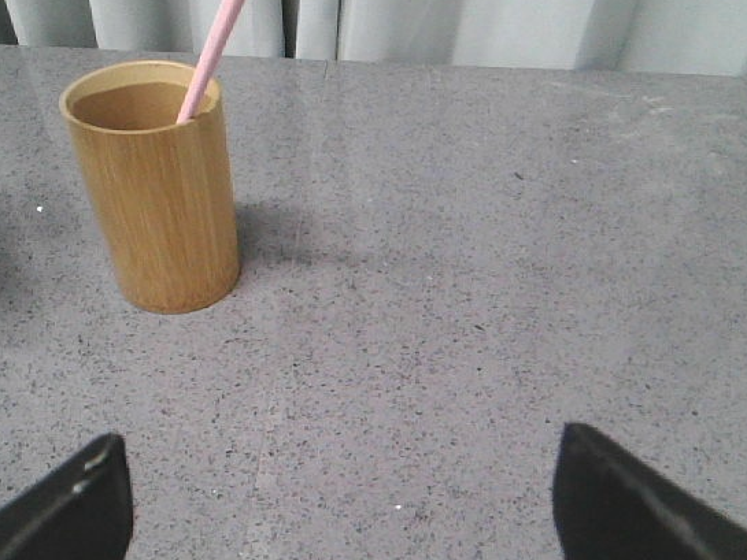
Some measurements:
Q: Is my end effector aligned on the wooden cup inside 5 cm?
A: No.
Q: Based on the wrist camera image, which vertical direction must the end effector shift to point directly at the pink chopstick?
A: up
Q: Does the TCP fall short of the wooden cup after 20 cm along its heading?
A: Yes.
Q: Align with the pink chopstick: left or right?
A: left
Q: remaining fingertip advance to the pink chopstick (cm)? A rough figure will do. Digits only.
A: 21
